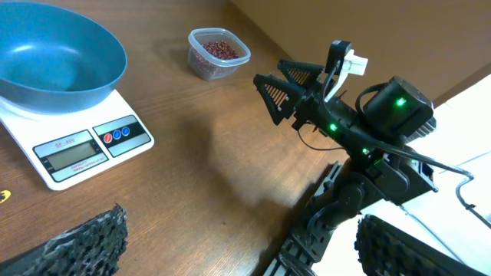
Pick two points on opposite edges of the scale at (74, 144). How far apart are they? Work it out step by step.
Real span ≈ 15.2 cm
Opposite edges: (21, 148), (123, 99)
Span in pixels = √((123 - 21)² + (148 - 99)²) = 113 px
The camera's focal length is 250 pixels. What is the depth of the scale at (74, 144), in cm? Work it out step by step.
Distance = focal length · real span / span in pixels = 250 · 15.2 / 113 = 33.6 cm
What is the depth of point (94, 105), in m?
0.342
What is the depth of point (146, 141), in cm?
39.8
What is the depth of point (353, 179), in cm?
38.1
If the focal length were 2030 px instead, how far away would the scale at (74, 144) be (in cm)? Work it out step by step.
Distance = focal length · real span / span in pixels = 2030 · 15.2 / 113 = 273.1 cm
